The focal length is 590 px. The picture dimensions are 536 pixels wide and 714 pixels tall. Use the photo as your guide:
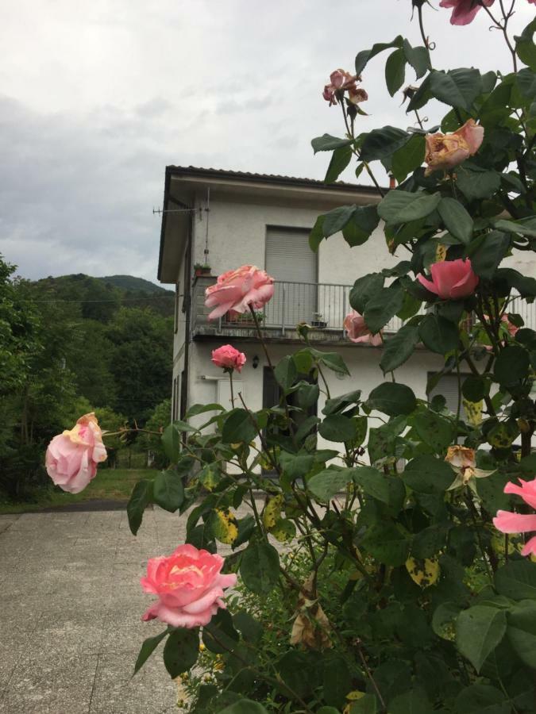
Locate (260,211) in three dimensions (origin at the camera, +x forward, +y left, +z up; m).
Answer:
(11.46, 0.14, 2.81)

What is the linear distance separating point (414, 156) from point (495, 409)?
0.56 meters

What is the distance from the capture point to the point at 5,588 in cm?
487

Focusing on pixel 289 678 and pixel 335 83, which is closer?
pixel 289 678

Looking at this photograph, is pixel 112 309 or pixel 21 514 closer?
pixel 21 514

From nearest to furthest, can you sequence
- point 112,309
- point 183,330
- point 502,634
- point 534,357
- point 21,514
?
point 502,634 < point 534,357 < point 21,514 < point 183,330 < point 112,309

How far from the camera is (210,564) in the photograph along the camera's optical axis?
742mm

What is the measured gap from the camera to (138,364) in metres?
40.0

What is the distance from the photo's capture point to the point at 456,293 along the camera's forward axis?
91 centimetres

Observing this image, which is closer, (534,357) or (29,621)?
(534,357)

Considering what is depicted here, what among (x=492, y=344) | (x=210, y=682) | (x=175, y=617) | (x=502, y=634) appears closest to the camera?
(x=502, y=634)

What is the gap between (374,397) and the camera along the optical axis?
1039 millimetres

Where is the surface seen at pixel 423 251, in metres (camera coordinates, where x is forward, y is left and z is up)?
(0.98, -0.26, 0.17)

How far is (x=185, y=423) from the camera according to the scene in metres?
1.18

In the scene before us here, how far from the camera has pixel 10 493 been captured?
1012 centimetres

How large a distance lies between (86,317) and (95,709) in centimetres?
4895

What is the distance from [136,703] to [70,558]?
3519 millimetres

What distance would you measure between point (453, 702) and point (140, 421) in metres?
35.8

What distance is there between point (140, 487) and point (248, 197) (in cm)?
1089

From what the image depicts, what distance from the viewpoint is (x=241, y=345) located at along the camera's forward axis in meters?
10.9

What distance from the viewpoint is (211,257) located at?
36.6 feet

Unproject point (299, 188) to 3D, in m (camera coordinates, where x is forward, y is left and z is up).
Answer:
(10.94, -0.58, 3.11)

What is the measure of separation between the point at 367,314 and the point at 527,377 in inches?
13.3
